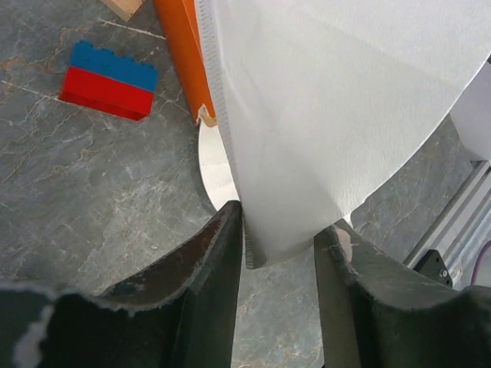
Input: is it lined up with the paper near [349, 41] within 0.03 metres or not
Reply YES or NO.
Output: NO.
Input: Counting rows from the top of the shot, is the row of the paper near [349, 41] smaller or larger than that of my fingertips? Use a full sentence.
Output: The row number is smaller for the paper near [349, 41].
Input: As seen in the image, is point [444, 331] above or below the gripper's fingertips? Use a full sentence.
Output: In the image, point [444, 331] is below the gripper's fingertips.
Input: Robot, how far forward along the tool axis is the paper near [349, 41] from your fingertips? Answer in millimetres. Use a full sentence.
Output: The along-axis distance from the fingertips to the paper near [349, 41] works out to 20 millimetres.
